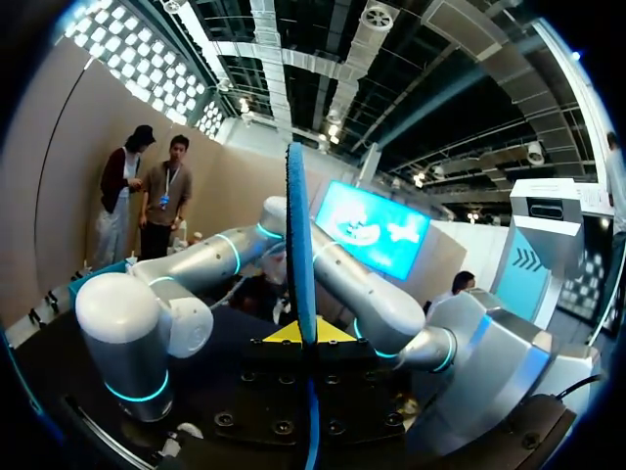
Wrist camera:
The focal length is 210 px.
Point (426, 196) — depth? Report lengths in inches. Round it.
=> Roughly 256 inches.
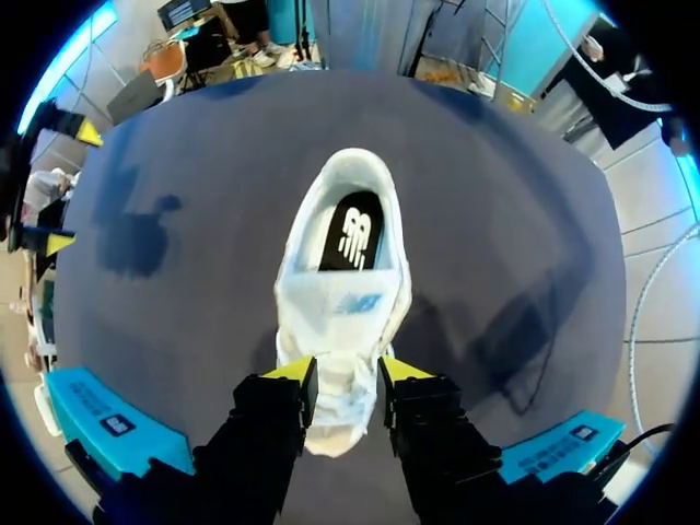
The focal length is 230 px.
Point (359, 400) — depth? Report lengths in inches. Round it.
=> Roughly 5 inches.
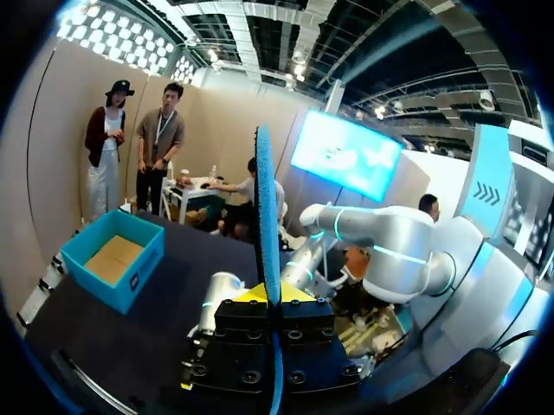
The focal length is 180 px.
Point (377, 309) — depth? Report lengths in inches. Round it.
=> Roughly 74 inches.
